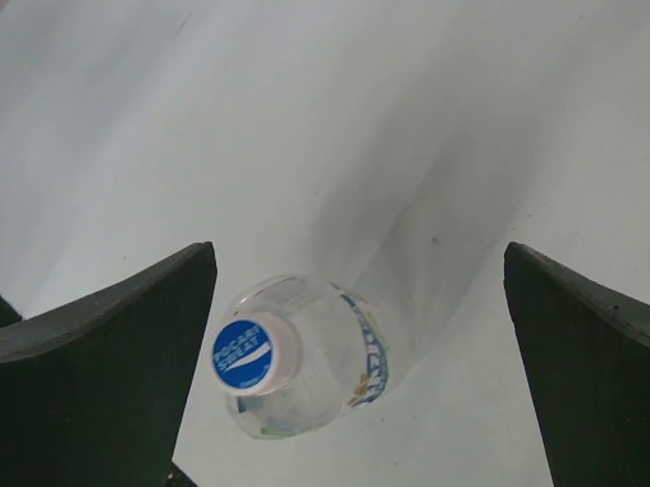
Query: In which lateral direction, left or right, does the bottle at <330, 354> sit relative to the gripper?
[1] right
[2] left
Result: [2]
